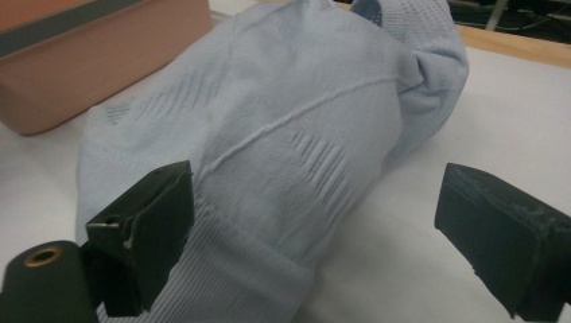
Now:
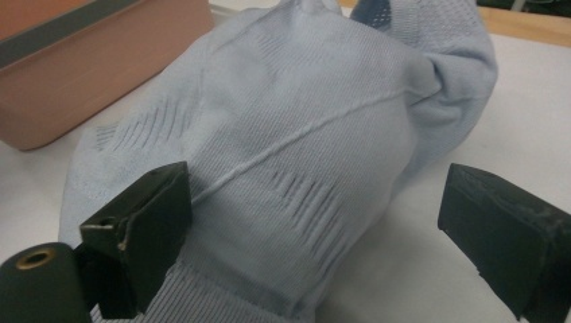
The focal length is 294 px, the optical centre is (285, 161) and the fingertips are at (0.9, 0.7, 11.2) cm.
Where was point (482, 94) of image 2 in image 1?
[457, 86]
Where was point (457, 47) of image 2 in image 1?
[436, 47]
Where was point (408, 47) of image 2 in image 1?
[400, 42]
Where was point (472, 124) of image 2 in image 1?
[448, 112]
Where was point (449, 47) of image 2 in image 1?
[429, 47]
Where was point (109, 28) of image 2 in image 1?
[118, 23]
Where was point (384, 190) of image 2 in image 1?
[379, 158]
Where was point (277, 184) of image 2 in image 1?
[297, 143]
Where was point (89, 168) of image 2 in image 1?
[109, 137]
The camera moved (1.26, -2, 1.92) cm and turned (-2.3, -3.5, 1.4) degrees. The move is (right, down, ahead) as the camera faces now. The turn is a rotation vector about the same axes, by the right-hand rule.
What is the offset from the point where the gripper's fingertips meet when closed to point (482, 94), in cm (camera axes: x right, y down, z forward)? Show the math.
Same point in image 1: (457, 86)
Lens distortion: small
With the camera's turn undone = (457, 86) rotated by (2.3, 3.5, -1.4) degrees = (482, 65)
Shift in y = 65 - 94 = -29 px
Pixels from centre = 65 - 161 = -96 px
Depth = (focal length * move down - pixels from centre * move ahead) / shift = (294 * (-2) - (-96) * 1.92) / (-29) = (-588 - (-184.32)) / (-29) = -403.68 / (-29) = 13.9 cm
Right of the camera: about 9.5 cm
Down from the camera: about -3.2 cm
From the fingertips = (right, down, depth) - fingertips = (9.5, -3.2, 13.9) - (0.9, 0.7, 11.2) = (8.6, -3.9, 2.7) cm
Is that point where the fingertips would close? no
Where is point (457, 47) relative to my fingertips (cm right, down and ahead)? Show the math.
Same point in image 1: (436, 47)
Lens distortion: small
With the camera's turn undone = (436, 47) rotated by (2.3, 3.5, -1.4) degrees = (459, 25)
Shift in y = 25 - 47 = -22 px
Pixels from centre = 25 - 161 = -136 px
Depth = (focal length * move down - pixels from centre * move ahead) / shift = (294 * (-2) - (-136) * 1.92) / (-22) = (-588 - (-261.12)) / (-22) = -326.88 / (-22) = 14.9 cm
Right of the camera = (x - centre x) * depth / focal length = (457 - 285) * 14.9 / 294 = 8.7 cm
Down from the camera = (y - centre y) * depth / focal length = (47 - 161) * 14.9 / 294 = -5.8 cm
From the fingertips = (right, down, depth) - fingertips = (8.7, -5.8, 14.9) - (0.9, 0.7, 11.2) = (7.8, -6.5, 3.7) cm
Is that point where the fingertips would close? no
